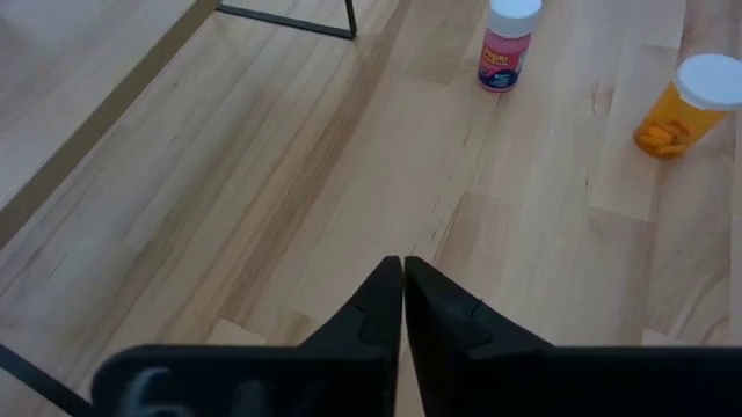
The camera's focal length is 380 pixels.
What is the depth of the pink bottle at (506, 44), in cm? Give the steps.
Actual size ≈ 3.6 cm
Edge pixels: (484, 40), (528, 48)
Size in pixels = sqrt((528 - 484)^2 + (48 - 40)^2) = 45 px
Distance = focal length * actual size / size in pixels = 380 * 3.6 / 45 = 30.4 cm
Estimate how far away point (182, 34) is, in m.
0.210
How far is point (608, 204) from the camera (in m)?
0.283
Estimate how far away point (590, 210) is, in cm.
28.3
